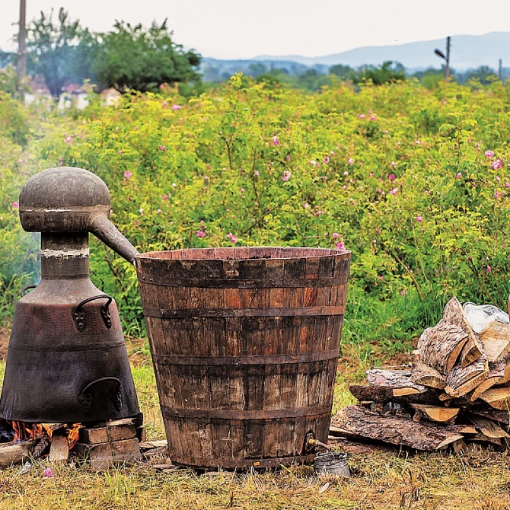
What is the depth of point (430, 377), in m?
8.258
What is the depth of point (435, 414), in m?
8.336
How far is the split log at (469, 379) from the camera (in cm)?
808.6
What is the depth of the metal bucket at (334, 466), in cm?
764.5
